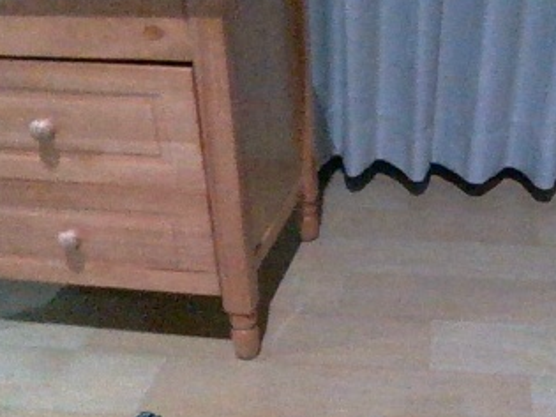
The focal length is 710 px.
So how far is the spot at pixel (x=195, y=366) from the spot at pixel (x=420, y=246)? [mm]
477 mm.
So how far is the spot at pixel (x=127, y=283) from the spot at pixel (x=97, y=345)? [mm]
152 mm.
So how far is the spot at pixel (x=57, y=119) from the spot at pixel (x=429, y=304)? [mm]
586 mm.
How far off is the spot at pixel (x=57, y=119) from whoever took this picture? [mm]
866 mm.
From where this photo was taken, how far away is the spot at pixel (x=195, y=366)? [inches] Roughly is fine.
38 in.
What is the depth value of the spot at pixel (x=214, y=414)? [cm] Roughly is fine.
89 cm.
